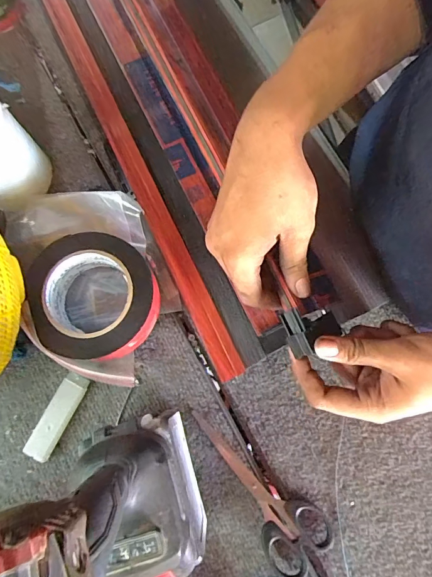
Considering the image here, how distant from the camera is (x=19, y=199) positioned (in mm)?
401

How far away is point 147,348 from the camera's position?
0.40 metres

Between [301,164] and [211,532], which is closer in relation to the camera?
[301,164]

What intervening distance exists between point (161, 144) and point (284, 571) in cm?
44.7

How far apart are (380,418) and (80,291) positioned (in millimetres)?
311

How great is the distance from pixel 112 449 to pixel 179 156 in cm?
30.8

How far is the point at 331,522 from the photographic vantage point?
36.6 cm

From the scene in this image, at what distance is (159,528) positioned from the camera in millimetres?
247

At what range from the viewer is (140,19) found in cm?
41.7

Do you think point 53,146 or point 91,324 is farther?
point 53,146

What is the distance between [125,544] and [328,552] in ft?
0.72

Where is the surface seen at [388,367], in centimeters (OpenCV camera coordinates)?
(13.2, 6.1, 29.1)

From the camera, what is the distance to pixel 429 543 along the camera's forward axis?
0.36m

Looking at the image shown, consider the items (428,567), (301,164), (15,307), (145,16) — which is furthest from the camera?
(145,16)

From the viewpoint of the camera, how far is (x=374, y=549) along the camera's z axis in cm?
36.2

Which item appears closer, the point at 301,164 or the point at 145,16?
the point at 301,164

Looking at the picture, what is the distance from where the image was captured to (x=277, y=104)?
265mm

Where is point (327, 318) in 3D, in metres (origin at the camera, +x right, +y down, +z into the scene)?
(0.096, 0.026, 0.326)

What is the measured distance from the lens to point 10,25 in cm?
46.5

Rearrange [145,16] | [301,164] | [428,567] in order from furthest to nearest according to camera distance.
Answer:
1. [145,16]
2. [428,567]
3. [301,164]

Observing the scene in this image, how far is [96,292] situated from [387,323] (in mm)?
292

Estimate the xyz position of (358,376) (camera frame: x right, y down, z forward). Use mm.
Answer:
(125, 77, 332)

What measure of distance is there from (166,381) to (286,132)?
26.1cm
